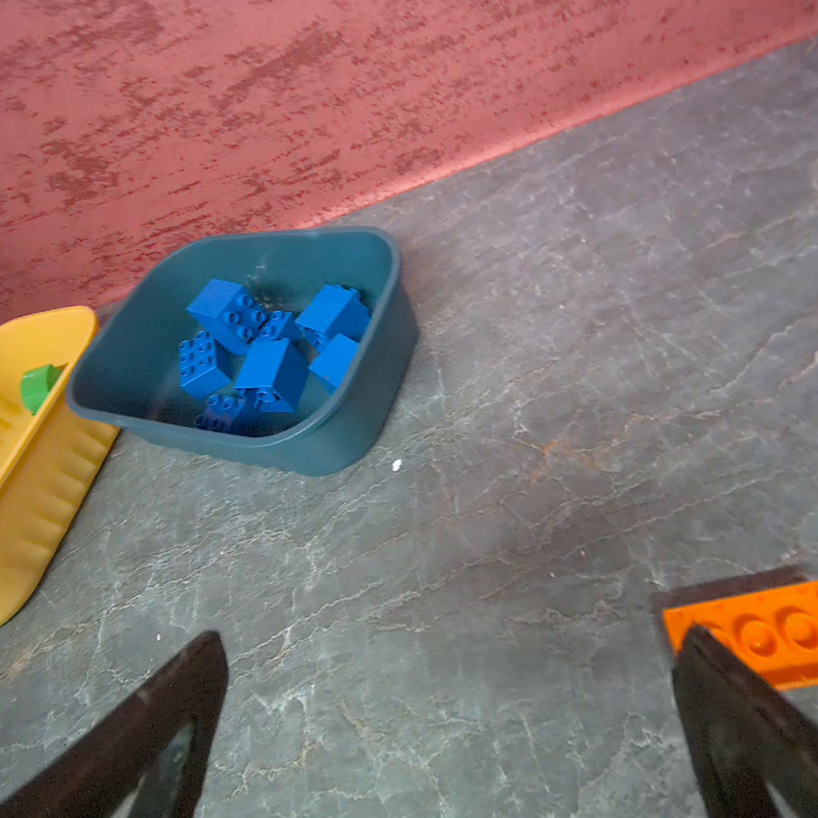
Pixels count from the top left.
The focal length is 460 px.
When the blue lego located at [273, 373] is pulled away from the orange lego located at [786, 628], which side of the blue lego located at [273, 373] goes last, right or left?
Right
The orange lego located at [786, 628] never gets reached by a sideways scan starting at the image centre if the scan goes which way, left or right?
Left
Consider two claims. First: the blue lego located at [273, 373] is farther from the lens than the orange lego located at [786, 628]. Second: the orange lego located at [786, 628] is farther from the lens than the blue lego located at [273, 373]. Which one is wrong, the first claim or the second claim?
The second claim
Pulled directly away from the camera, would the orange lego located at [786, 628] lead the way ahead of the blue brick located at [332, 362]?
No
